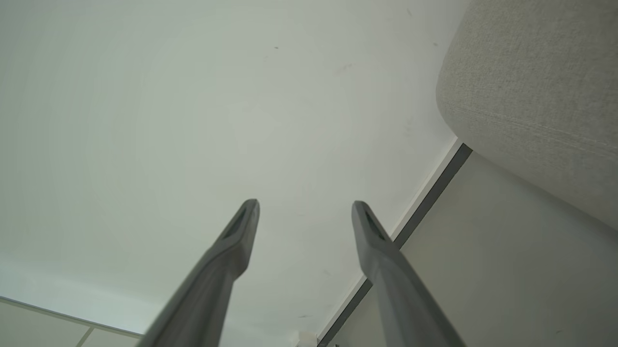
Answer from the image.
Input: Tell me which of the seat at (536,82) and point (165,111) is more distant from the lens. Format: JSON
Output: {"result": "point (165,111)"}
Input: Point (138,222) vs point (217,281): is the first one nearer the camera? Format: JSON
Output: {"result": false}
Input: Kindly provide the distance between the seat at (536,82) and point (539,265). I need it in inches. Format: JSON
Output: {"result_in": 16.0}
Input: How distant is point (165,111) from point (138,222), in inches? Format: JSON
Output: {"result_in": 15.5}
